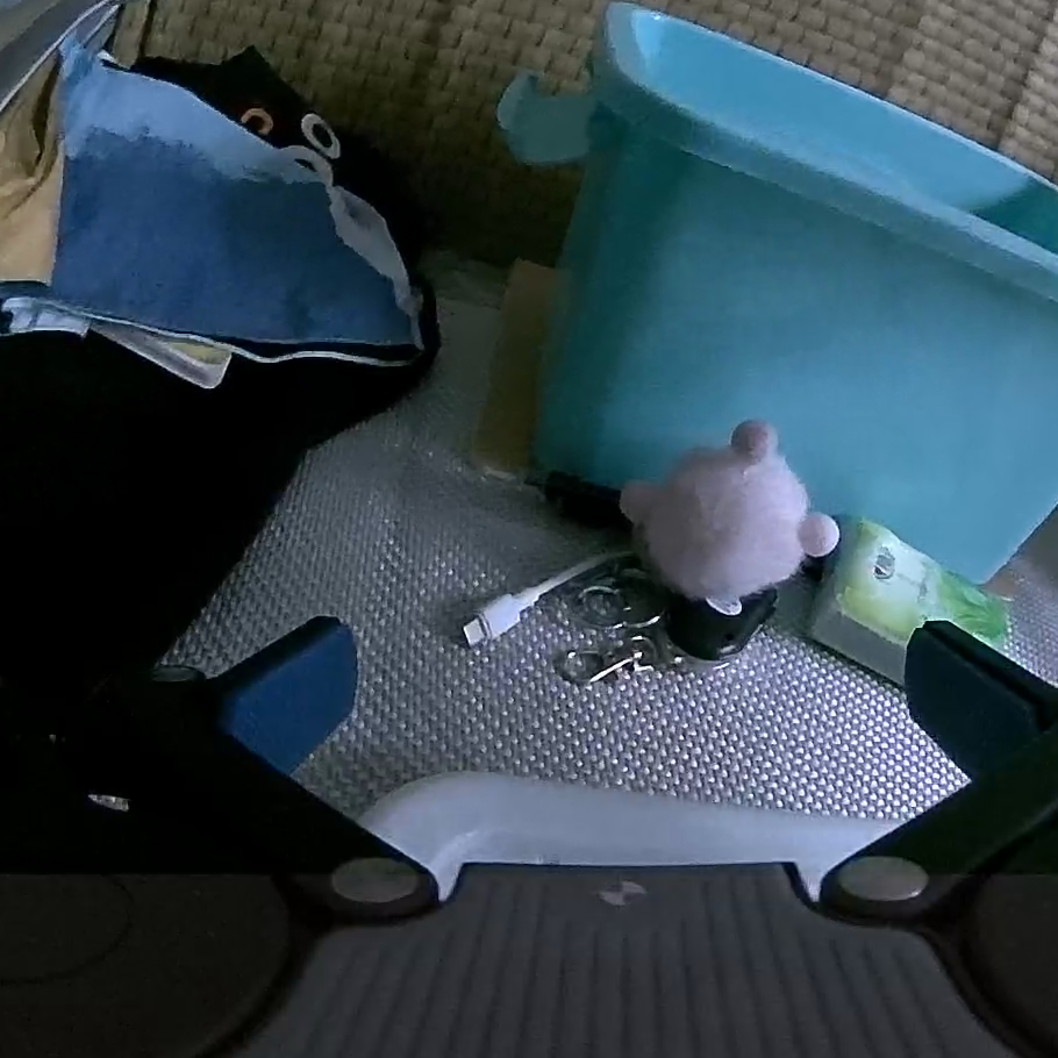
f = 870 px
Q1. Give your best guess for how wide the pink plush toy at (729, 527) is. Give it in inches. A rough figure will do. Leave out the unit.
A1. 2

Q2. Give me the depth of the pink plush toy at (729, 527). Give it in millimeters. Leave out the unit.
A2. 256

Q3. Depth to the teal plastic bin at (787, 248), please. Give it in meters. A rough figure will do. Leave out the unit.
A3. 0.25

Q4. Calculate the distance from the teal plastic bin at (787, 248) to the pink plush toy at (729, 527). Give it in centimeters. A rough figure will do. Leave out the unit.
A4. 8

